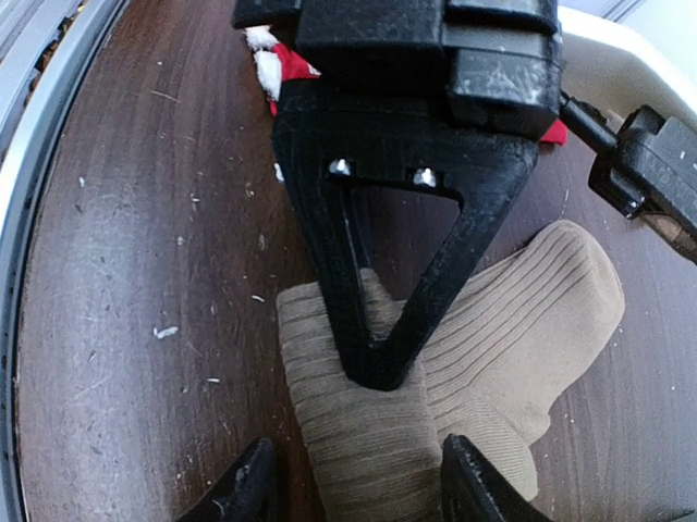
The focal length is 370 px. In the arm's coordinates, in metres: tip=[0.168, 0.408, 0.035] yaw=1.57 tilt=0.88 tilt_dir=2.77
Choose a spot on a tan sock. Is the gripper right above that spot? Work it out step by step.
Tan sock: at (530, 321)
Spot straight below the gripper: (355, 456)
Gap right in the image ≈ 0.100 m
Gap up in the image ≈ 0.048 m
Image right, in the arm's axes = (cos(yaw), sin(yaw)) = (cos(1.57), sin(1.57)) = (0.001, 1.000)
Image up, in the arm's axes = (-sin(yaw), cos(yaw)) = (-1.000, 0.001)
Move = gap right * image right + gap up * image up = 0.100 * (0.001, 1.000) + 0.048 * (-1.000, 0.001) = (-0.048, 0.100) m
Target = tip + move = (0.168, 0.408) + (-0.048, 0.100) = (0.120, 0.508) m
Length of the move = sqrt((-0.048)^2 + 0.100^2) = 0.111 m
Lined up (within 0.02 m)? 0.111 >= 0.02, so no
